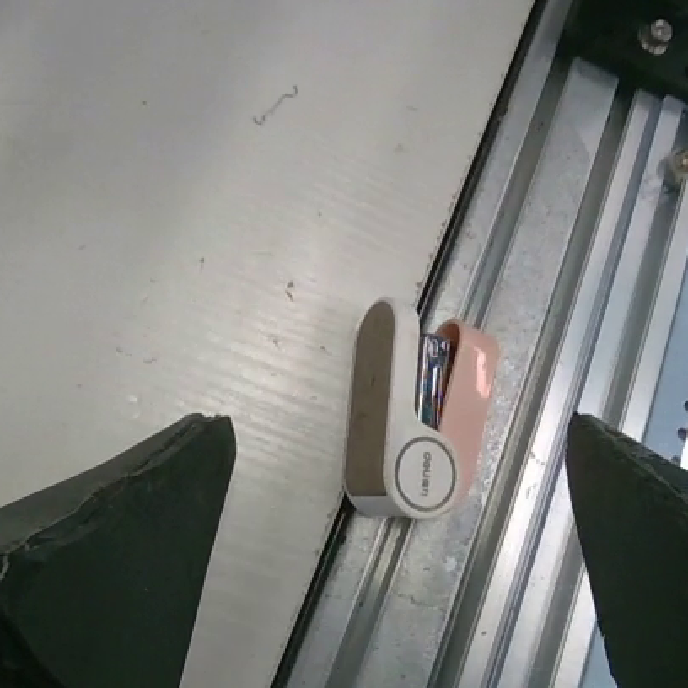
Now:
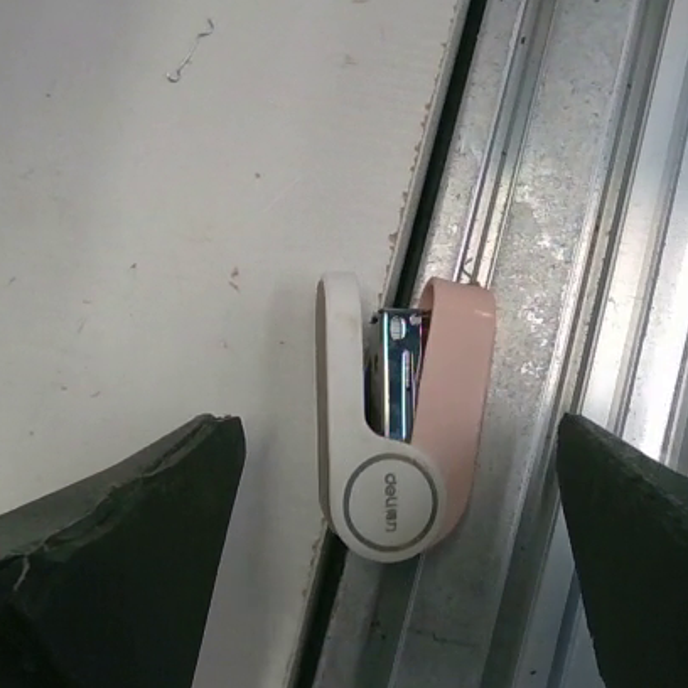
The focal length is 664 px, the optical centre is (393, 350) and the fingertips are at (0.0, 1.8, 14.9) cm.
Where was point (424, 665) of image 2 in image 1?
[401, 623]
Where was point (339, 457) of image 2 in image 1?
[394, 435]
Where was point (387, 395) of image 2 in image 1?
[421, 395]
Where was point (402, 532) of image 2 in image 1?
[431, 497]
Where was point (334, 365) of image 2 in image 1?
[398, 365]
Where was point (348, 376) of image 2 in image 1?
[406, 376]
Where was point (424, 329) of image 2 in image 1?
[451, 353]
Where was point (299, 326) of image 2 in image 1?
[339, 337]
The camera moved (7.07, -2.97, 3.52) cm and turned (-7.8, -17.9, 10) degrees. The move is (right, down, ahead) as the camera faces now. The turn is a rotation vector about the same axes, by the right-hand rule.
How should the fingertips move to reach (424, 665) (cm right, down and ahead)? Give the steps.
In image 1: (401, 623)
Lens distortion: small
With the camera's turn undone = (401, 623) rotated by (7.8, 17.9, -10) degrees = (652, 512)
Disparity in x = 652 - 424 = 228 px
Pixels from centre = 652 - 393 = 259 px
Depth = (focal length × move right - pixels from centre × move ahead) / disparity = (664 × 7.07 - 259 × 3.52) / 228 = (4694.48 - 911.68) / 228 = 3782.8 / 228 = 16.6 cm
Right of the camera = (x - centre x) × depth / focal length = (424 - 393) × 16.6 / 664 = 0.8 cm
Down from the camera = (y - centre y) × depth / focal length = (665 - 350) × 16.6 / 664 = 7.9 cm
Offset = (right, down, depth) - fingertips = (0.8, 7.9, 16.6) - (0.0, 1.8, 14.9) = (0.8, 6.1, 1.7) cm
Would closing now pinch that exact spot? no
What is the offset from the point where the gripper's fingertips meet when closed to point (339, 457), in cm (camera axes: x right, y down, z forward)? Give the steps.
In image 1: (394, 435)
Lens distortion: small
With the camera's turn undone = (394, 435) rotated by (7.8, 17.9, -10) degrees = (615, 326)
Disparity in x = 615 - 339 = 276 px
Pixels from centre = 615 - 393 = 222 px
Depth = (focal length × move right - pixels from centre × move ahead) / disparity = (664 × 7.07 - 222 × 3.52) / 276 = (4694.48 - 781.44) / 276 = 3913.04 / 276 = 14.2 cm
Right of the camera = (x - centre x) × depth / focal length = (339 - 393) × 14.2 / 664 = -1.2 cm
Down from the camera = (y - centre y) × depth / focal length = (457 - 350) × 14.2 / 664 = 2.3 cm
Offset = (right, down, depth) - fingertips = (-1.2, 2.3, 14.2) - (0.0, 1.8, 14.9) = (-1.2, 0.5, -0.7) cm
Would closing now pinch that exact spot? yes
